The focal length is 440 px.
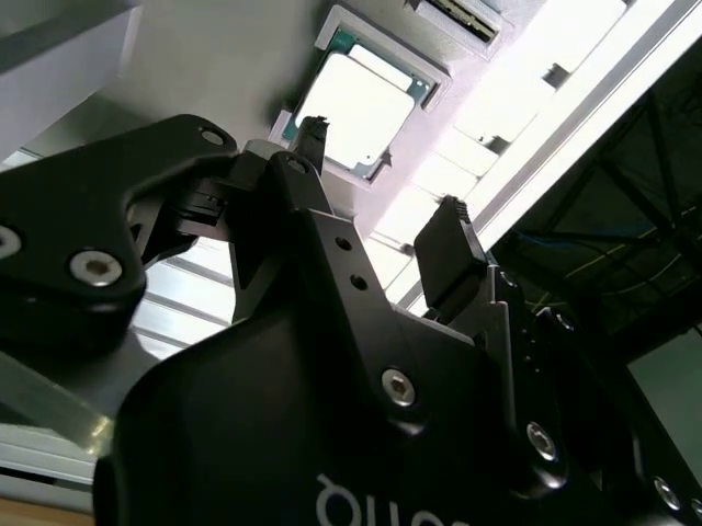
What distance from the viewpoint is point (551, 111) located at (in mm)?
210

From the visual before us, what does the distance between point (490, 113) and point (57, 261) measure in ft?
0.657

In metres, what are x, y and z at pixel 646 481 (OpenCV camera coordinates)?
(0.059, 0.044, 0.085)

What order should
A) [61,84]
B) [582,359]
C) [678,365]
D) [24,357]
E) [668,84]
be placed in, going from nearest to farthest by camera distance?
[24,357]
[582,359]
[61,84]
[668,84]
[678,365]

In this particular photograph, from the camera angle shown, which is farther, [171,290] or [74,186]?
[171,290]

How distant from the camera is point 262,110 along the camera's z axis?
0.666ft

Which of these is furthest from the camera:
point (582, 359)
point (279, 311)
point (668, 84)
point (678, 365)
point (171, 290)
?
point (678, 365)

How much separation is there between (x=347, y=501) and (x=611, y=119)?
0.734ft

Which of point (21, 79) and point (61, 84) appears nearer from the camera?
point (21, 79)

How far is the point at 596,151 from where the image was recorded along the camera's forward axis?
1.065m

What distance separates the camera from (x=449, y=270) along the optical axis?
0.142 metres

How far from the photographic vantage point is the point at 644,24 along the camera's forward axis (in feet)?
0.607

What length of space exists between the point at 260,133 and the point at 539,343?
16.1 centimetres

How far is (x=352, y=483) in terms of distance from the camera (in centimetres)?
6.1

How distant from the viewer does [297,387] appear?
70 mm

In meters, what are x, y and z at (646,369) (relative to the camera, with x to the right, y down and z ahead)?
(0.773, 0.281, 1.116)

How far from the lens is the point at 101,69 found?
16.9cm

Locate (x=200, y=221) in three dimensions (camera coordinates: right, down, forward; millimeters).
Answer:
(-36, -10, 105)

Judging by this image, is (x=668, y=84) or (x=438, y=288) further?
(x=668, y=84)

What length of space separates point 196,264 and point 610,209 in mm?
1222

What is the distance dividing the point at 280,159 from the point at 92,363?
68 millimetres

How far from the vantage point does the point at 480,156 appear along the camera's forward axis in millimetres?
226

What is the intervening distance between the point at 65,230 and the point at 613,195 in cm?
132.7
